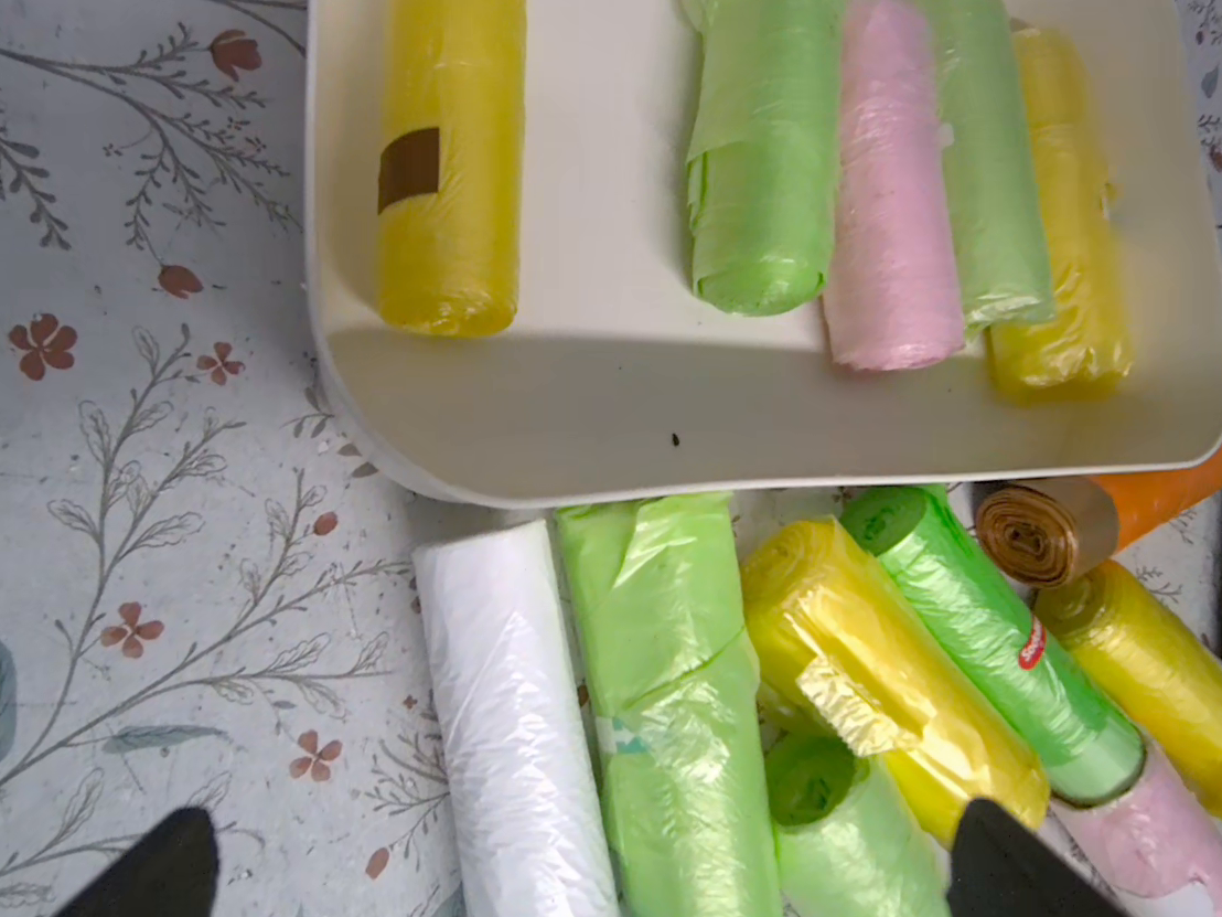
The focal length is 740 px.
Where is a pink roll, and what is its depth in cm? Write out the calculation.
Location: (891, 304)
Edge pixels: (855, 3), (900, 368)
Span in the image = √((900 − 855)² + (368 − 3)²) = 368 px
True span ≈ 13.5 cm
Depth = focal length × true span ÷ span in the image = 740 × 13.5 ÷ 368 = 27.1 cm
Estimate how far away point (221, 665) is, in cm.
21.6
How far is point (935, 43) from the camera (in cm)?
30.9
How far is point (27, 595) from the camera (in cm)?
20.1
